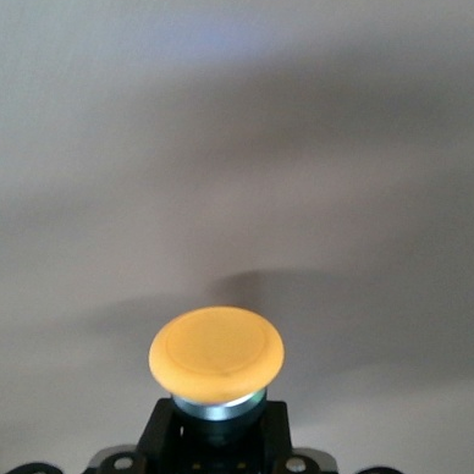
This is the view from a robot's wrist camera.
Question: Do you know how wide the yellow button located at x=216, y=353 is, in centimetres? Number only.
Answer: 3.8

Question: Give the depth of the yellow button located at x=216, y=353 relative to the camera. (Unit: centimetres) Number only.
Answer: 13.5

